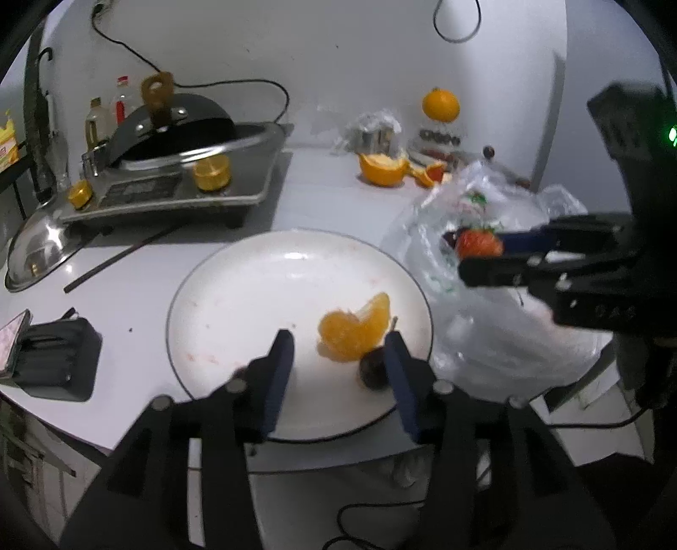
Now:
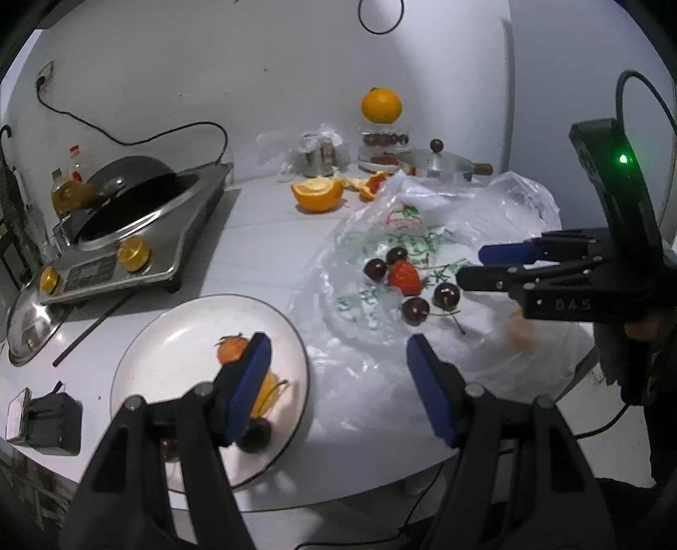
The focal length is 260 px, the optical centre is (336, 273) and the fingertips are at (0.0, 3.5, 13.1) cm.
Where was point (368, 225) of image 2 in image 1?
[442, 203]
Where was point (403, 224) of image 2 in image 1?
[469, 209]
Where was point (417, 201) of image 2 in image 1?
[487, 191]
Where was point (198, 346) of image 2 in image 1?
[279, 278]
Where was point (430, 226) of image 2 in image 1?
[487, 218]
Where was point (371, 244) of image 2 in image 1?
[442, 220]
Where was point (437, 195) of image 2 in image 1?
[502, 190]
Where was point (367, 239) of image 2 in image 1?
[441, 215]
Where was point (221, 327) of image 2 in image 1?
[309, 263]
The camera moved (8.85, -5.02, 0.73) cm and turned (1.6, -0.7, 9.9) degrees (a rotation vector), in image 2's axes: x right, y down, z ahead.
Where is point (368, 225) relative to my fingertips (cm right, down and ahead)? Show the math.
Same point in image 1: (442, 203)
Lens distortion: too large to triangulate
Estimated depth ≈ 29.4 cm
Right of the camera = (x - centre x) · depth / focal length = (368 - 336) · 29.4 / 260 = 3.6 cm
Down from the camera = (y - centre y) · depth / focal length = (225 - 273) · 29.4 / 260 = -5.4 cm
From the fingertips = (right, down, depth) - fingertips = (3.6, -5.4, 29.4) - (0.0, 3.5, 13.1) = (3.6, -8.9, 16.3) cm
Is that point where the fingertips would close? no
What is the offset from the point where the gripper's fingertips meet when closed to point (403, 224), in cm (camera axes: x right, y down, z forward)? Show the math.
Same point in image 1: (469, 209)
Lens distortion: too large to triangulate
Estimated depth ≈ 32.4 cm
Right of the camera ≈ 8.6 cm
Down from the camera ≈ -6.3 cm
From the fingertips = (right, down, depth) - fingertips = (8.6, -6.3, 32.4) - (0.0, 3.5, 13.1) = (8.6, -9.8, 19.3) cm
Is that point where the fingertips would close? no
